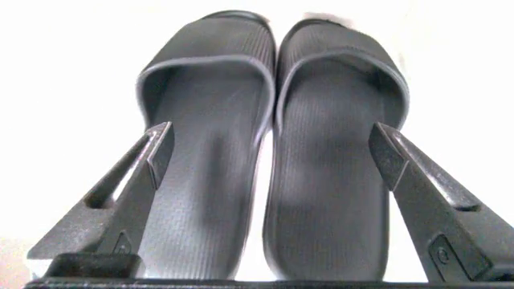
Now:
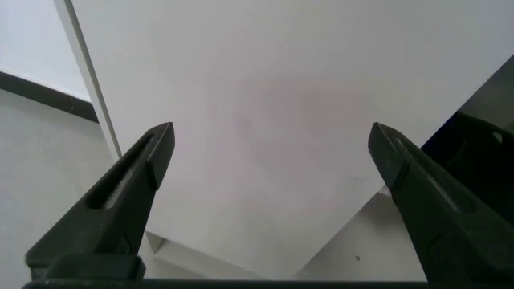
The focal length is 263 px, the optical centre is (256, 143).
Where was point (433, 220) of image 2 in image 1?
on the gripper
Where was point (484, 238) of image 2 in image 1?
on the gripper
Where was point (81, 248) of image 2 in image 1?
on the gripper
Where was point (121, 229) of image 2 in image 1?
on the gripper
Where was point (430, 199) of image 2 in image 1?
on the gripper
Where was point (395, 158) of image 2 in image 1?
on the gripper
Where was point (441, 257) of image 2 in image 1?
on the gripper
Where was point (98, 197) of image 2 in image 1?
on the gripper
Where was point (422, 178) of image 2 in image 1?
on the gripper
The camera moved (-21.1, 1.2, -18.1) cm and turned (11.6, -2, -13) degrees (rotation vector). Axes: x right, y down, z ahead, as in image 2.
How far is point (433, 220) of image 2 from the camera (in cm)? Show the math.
In image 1: it moves with the camera, so can't triangulate
Estimated depth ~ 8.1 cm
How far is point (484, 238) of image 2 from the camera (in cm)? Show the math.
In image 1: it moves with the camera, so can't triangulate
Estimated depth ~ 6.7 cm
